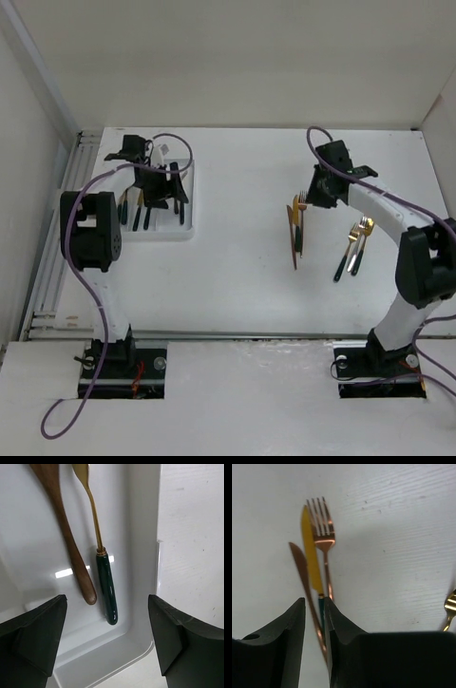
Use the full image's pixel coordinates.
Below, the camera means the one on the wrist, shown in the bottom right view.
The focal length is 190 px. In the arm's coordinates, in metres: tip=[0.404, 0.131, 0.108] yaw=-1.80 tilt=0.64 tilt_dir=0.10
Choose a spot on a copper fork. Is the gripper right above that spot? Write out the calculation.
Copper fork: at (320, 524)
Going straight down, the gripper lands at: (333, 573)
Gap right in the picture ≈ -0.015 m
Gap up in the picture ≈ 0.059 m
Picture right, in the arm's axes = (cos(yaw), sin(yaw)) = (cos(-1.80), sin(-1.80)) = (-0.227, -0.974)
Picture up, in the arm's axes = (-sin(yaw), cos(yaw)) = (0.974, -0.227)
Move = gap right × picture right + gap up × picture up = -0.015 × (-0.227, -0.974) + 0.059 × (0.974, -0.227) = (0.061, 0.001) m
New position = tip + move = (0.404, 0.131) + (0.061, 0.001) = (0.465, 0.132) m
Length of the move = √(0.061² + 0.001²) = 0.061 m
Lined up (within 0.02 m)? 0.061 ≥ 0.02, so no
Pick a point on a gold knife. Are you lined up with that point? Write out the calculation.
Gold knife: at (311, 552)
Going straight down, the gripper lands at: (333, 573)
Gap right in the picture ≈ -0.027 m
Gap up in the picture ≈ 0.025 m
Picture right, in the arm's axes = (cos(yaw), sin(yaw)) = (cos(-1.80), sin(-1.80)) = (-0.227, -0.974)
Picture up, in the arm's axes = (-sin(yaw), cos(yaw)) = (0.974, -0.227)
Move = gap right × picture right + gap up × picture up = -0.027 × (-0.227, -0.974) + 0.025 × (0.974, -0.227) = (0.030, 0.021) m
New position = tip + move = (0.404, 0.131) + (0.030, 0.021) = (0.434, 0.152) m
Length of the move = √(0.030² + 0.021²) = 0.037 m
Lined up (within 0.02 m)? 0.037 ≥ 0.02, so no
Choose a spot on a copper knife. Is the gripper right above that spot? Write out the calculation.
Copper knife: at (299, 564)
Going straight down, the gripper lands at: (333, 573)
Gap right in the picture ≈ -0.043 m
Gap up in the picture ≈ 0.010 m
Picture right, in the arm's axes = (cos(yaw), sin(yaw)) = (cos(-1.80), sin(-1.80)) = (-0.227, -0.974)
Picture up, in the arm's axes = (-sin(yaw), cos(yaw)) = (0.974, -0.227)
Move = gap right × picture right + gap up × picture up = -0.043 × (-0.227, -0.974) + 0.010 × (0.974, -0.227) = (0.020, 0.040) m
New position = tip + move = (0.404, 0.131) + (0.020, 0.040) = (0.424, 0.171) m
Length of the move = √(0.020² + 0.040²) = 0.045 m
Lined up (within 0.02 m)? 0.045 ≥ 0.02, so no
